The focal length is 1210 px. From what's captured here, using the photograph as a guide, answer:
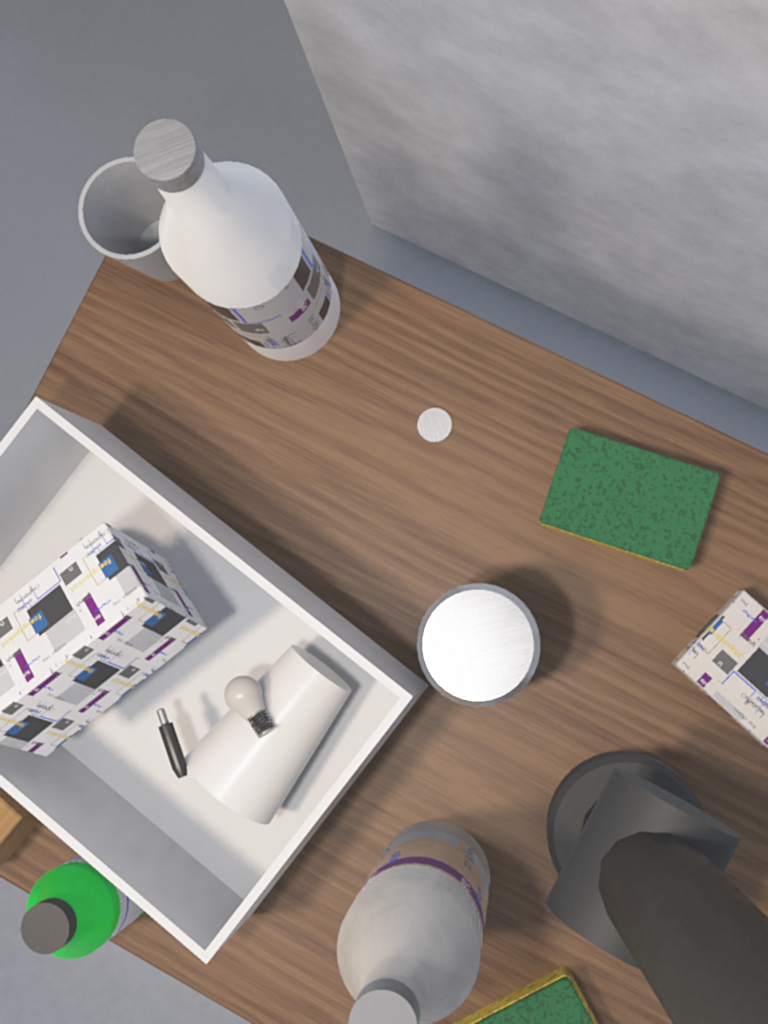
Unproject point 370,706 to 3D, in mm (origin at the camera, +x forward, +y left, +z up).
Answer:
(837, 9, -134)

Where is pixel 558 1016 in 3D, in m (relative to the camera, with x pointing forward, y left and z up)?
(0.780, -0.112, -0.324)

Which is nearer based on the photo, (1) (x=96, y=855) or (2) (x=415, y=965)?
(2) (x=415, y=965)

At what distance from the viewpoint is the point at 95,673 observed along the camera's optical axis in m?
0.72

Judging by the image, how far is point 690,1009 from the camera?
0.46 meters

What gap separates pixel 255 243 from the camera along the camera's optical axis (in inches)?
26.04

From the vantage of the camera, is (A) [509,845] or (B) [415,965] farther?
(A) [509,845]

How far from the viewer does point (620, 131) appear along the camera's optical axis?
3.026 ft

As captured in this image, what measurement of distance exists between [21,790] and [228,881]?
171mm

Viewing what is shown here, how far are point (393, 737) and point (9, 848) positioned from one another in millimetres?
277

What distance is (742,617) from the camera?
789 mm

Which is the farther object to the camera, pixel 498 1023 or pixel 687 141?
pixel 687 141

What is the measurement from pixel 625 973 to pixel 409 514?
339mm

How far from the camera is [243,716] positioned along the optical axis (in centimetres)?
76.9

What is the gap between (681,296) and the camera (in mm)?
1233

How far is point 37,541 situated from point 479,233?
27.45 inches

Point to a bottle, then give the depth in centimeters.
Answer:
(75,911), 73.6 centimeters

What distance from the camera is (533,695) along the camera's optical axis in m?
0.83
